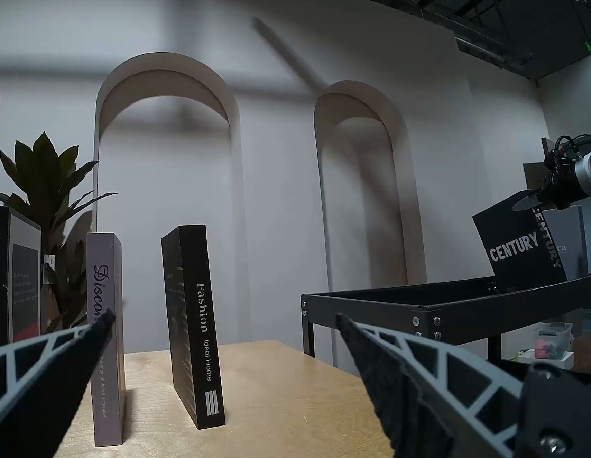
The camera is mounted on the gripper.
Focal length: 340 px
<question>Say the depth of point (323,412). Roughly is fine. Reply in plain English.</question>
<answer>Roughly 0.4m.</answer>
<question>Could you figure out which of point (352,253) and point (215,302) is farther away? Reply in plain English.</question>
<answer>Point (352,253) is deeper.</answer>
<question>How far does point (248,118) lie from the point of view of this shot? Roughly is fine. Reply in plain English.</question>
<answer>Somewhere near 1.9m.</answer>
